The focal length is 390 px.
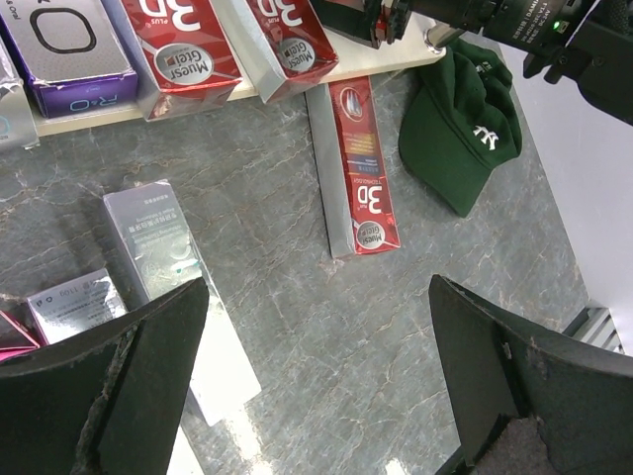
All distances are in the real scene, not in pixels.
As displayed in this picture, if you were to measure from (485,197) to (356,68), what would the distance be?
0.955 feet

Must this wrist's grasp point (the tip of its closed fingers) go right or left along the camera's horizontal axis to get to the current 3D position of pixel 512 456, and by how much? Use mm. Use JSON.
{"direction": "right", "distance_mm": 44}

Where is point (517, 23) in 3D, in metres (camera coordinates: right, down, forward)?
(0.129, -0.143, 0.253)

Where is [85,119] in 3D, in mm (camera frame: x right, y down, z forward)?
(-138, -70, 224)

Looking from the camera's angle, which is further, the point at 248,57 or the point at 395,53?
the point at 395,53

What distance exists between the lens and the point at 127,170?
0.294 metres

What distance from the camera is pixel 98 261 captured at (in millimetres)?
272

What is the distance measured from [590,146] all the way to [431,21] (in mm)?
380

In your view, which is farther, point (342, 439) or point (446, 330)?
point (342, 439)

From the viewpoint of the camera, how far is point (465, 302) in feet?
0.372

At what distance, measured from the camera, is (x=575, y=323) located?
25.18 inches

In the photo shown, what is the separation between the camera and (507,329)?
0.091 metres

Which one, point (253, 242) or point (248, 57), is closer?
point (248, 57)

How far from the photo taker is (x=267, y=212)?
0.354 meters

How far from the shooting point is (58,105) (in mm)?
201

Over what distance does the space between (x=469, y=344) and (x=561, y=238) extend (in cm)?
65.6

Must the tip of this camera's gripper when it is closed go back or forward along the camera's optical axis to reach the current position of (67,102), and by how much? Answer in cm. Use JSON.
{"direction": "forward", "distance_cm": 5.3}

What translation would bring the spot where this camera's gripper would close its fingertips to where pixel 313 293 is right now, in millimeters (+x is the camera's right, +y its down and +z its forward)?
(-7, 32, 216)

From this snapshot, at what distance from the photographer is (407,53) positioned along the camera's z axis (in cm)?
40.7

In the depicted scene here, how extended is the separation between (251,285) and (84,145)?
0.165 m

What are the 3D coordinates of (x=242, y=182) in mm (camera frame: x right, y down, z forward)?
(-71, -50, 345)

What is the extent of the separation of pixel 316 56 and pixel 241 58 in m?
0.054

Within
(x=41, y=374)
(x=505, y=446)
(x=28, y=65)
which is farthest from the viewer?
(x=28, y=65)

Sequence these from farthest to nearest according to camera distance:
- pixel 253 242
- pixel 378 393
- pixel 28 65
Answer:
pixel 378 393, pixel 253 242, pixel 28 65

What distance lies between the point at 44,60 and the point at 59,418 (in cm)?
18.8

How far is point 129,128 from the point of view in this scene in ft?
0.985

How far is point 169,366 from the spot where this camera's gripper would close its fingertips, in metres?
0.059
